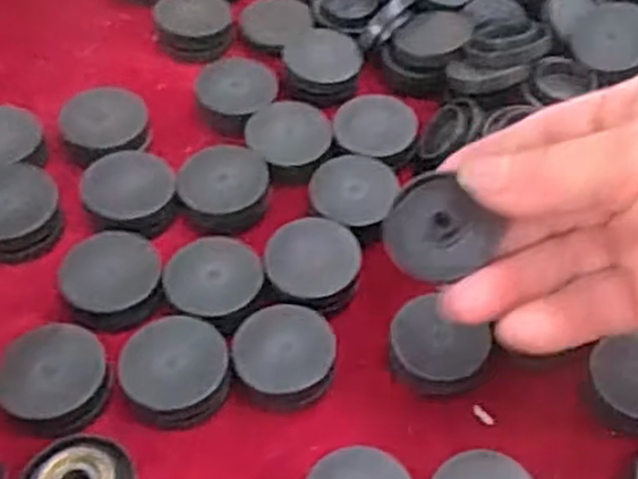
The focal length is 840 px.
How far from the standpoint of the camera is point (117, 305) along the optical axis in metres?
0.282

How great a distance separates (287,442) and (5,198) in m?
0.130

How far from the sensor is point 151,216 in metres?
0.306

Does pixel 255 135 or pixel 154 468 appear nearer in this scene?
pixel 154 468

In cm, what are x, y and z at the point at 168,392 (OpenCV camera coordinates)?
(-4.7, 4.8, 26.9)

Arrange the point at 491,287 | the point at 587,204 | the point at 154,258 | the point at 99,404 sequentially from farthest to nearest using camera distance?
the point at 154,258 > the point at 99,404 > the point at 491,287 > the point at 587,204

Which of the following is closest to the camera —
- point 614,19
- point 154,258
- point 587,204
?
point 587,204

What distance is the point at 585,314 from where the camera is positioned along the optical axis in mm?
230

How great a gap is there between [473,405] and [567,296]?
0.200 feet

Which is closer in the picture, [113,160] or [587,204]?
[587,204]

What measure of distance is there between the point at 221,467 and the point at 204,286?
6.0 centimetres

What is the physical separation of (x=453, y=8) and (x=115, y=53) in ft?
0.486

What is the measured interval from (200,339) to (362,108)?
0.386 ft

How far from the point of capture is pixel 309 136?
1.076 ft

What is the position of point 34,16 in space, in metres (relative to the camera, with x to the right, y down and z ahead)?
(-0.125, -0.099, 0.388)

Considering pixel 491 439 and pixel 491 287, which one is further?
pixel 491 439

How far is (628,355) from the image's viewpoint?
0.267 meters

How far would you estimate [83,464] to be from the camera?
25.5 centimetres

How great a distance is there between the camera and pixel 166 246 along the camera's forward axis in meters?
0.299

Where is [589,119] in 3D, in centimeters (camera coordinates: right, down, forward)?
(7.7, -3.4, 23.5)

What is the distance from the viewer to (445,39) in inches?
13.74

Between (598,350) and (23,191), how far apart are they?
20.6 cm

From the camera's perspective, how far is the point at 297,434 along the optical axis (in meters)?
0.269
